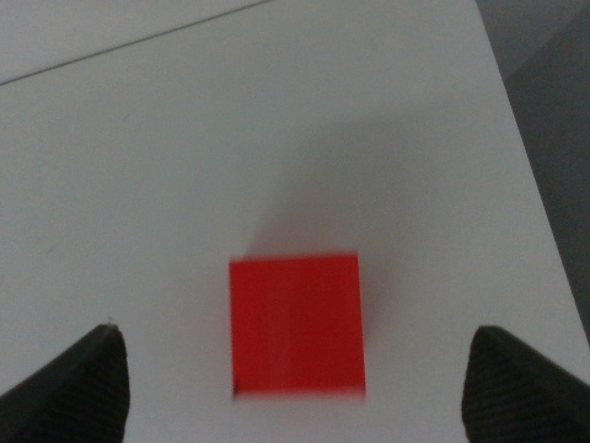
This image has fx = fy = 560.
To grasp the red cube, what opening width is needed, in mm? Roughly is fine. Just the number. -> 49
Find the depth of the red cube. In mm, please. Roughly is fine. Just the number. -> 214
